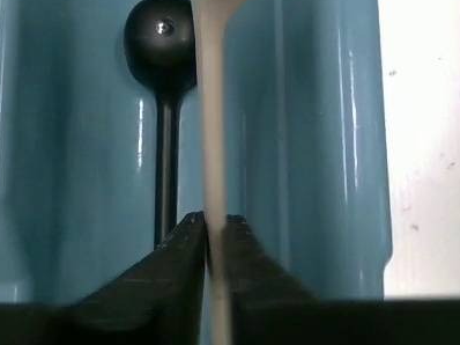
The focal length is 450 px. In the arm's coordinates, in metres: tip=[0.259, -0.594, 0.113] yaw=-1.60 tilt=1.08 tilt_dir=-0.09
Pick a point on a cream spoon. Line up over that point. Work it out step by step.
Cream spoon: pixel (210, 111)
Spot straight below the gripper: (213, 223)
Offset right in the picture ≈ -0.003 m
Offset up in the picture ≈ 0.025 m
Picture right, in the arm's axes = (cos(yaw), sin(yaw)) = (cos(-1.60), sin(-1.60)) = (-0.029, -1.000)
Picture up, in the arm's axes = (-sin(yaw), cos(yaw)) = (1.000, -0.029)
Move = offset right × picture right + offset up × picture up = -0.003 × (-0.029, -1.000) + 0.025 × (1.000, -0.029) = (0.025, 0.002) m
Target = tip + move = (0.259, -0.594) + (0.025, 0.002) = (0.284, -0.592) m
Length of the move = √(0.025² + 0.002²) = 0.025 m
Lined up to begin with (within 0.02 m)? 0.025 ≥ 0.02, so no
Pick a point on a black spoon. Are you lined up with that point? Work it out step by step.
Black spoon: pixel (161, 34)
Spot straight below the gripper: (213, 223)
Offset right in the picture ≈ -0.022 m
Offset up in the picture ≈ 0.092 m
Picture right, in the arm's axes = (cos(yaw), sin(yaw)) = (cos(-1.60), sin(-1.60)) = (-0.029, -1.000)
Picture up, in the arm's axes = (-sin(yaw), cos(yaw)) = (1.000, -0.029)
Move = offset right × picture right + offset up × picture up = -0.022 × (-0.029, -1.000) + 0.092 × (1.000, -0.029) = (0.093, 0.019) m
Target = tip + move = (0.259, -0.594) + (0.093, 0.019) = (0.352, -0.575) m
Length of the move = √(0.093² + 0.019²) = 0.095 m
Lined up (within 0.02 m)? 0.095 ≥ 0.02, so no
